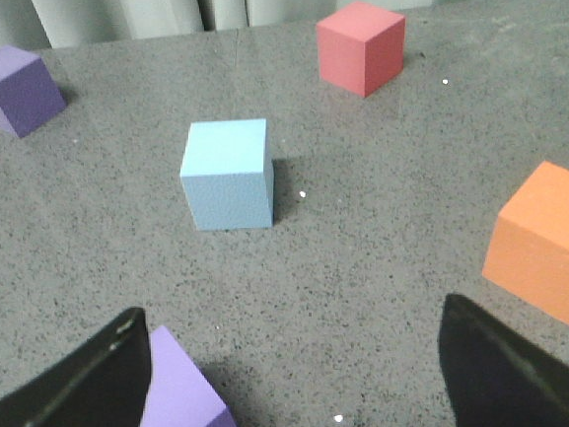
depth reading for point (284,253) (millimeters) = 361
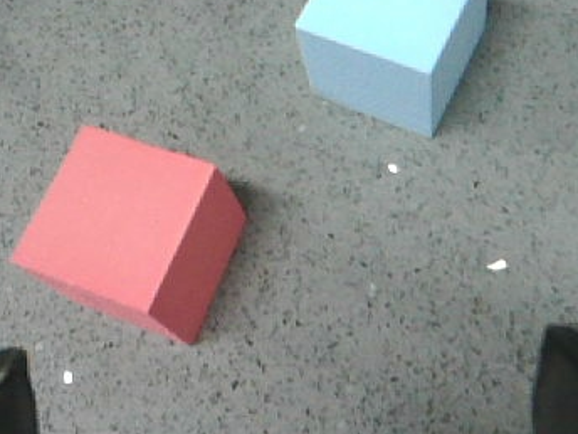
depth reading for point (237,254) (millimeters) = 362
